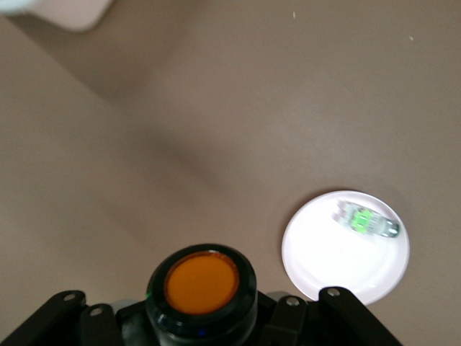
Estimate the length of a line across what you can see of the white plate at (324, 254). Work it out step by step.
True size ≈ 18.5 cm
Opposite edges: (283, 241), (409, 252)
Size in pixels = √((409 − 283)² + (252 − 241)²) = 126 px
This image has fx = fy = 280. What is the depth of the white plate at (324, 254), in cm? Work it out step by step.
Distance = focal length × true size ÷ size in pixels = 280 × 18.5 ÷ 126 = 41.1 cm
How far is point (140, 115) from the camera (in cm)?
43.1
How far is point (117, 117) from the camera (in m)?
0.434
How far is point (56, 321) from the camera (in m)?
0.095
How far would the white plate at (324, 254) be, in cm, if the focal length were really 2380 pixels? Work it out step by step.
Distance = focal length × true size ÷ size in pixels = 2380 × 18.5 ÷ 126 = 349.4 cm
